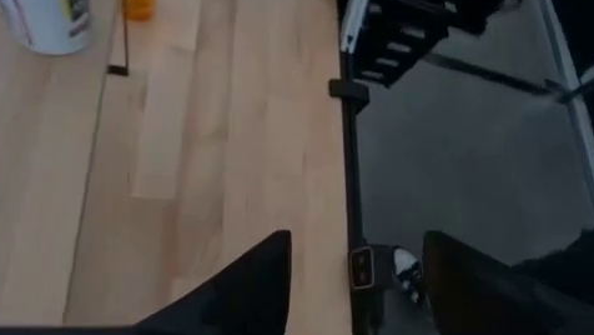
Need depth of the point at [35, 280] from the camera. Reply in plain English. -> That's 239 mm.
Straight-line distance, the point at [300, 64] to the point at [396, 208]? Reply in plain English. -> approx 1052 mm
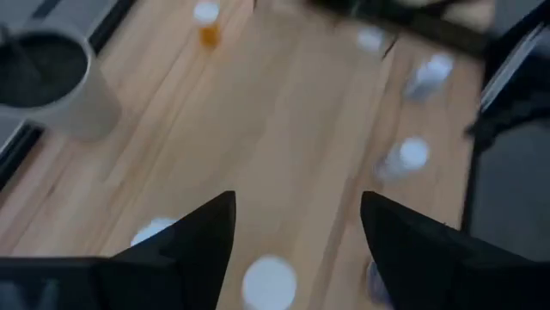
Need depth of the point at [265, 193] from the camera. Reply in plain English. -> That's 319 mm.
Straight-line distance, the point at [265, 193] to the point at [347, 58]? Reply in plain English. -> approx 220 mm
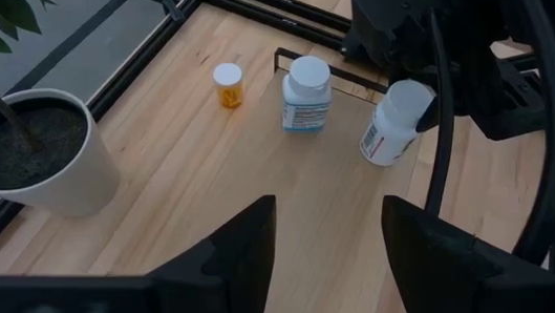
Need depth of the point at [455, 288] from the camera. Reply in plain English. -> That's 64 mm.
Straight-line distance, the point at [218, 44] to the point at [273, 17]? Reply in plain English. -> approx 125 mm
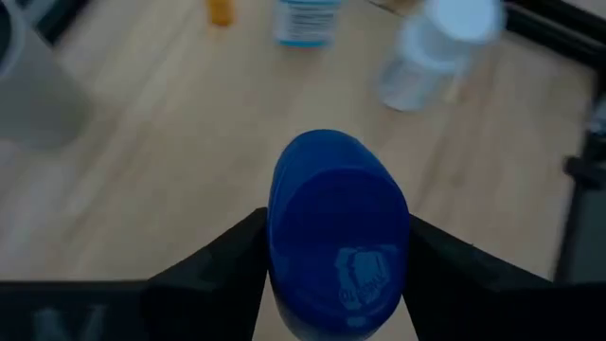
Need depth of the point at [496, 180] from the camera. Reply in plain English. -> That's 421 mm.
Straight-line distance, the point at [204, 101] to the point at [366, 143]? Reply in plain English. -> approx 136 mm
